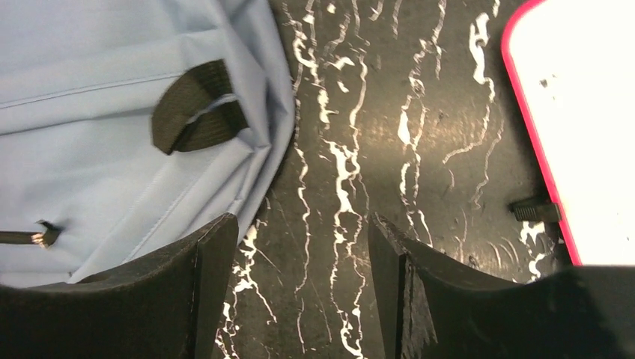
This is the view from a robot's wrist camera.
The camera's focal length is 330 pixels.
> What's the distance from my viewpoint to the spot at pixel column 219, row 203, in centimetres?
26.1 centimetres
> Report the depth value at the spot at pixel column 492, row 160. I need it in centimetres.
25.6 centimetres
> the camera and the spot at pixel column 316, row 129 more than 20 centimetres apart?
Yes
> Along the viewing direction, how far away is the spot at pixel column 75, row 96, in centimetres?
23.0 centimetres
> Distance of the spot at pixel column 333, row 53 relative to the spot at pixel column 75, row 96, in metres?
0.201 metres
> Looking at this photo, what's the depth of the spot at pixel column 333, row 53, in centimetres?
28.1 centimetres
